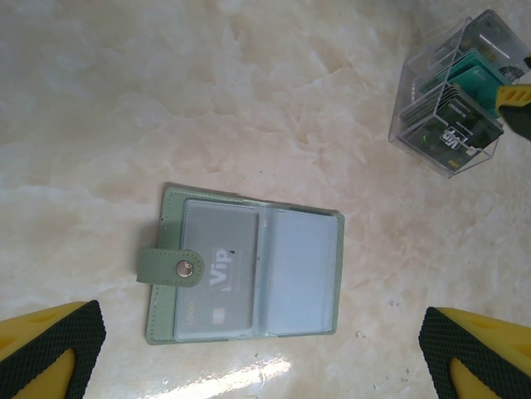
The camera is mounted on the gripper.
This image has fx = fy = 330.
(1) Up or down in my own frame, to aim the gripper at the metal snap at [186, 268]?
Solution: down
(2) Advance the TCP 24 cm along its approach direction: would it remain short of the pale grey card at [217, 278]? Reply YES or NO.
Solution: NO
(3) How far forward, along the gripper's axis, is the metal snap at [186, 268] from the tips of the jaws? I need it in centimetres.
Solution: 9.4 cm
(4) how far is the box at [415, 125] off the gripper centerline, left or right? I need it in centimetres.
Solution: 14.8 cm right
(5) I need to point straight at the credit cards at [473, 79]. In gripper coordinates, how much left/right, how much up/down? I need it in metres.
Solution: 0.202 m right, then 0.042 m up
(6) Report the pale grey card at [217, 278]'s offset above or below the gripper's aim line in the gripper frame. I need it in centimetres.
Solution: 7.9 cm down
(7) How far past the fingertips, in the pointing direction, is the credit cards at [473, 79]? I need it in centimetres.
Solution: 26.3 cm
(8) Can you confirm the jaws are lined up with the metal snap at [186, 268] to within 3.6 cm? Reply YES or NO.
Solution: NO
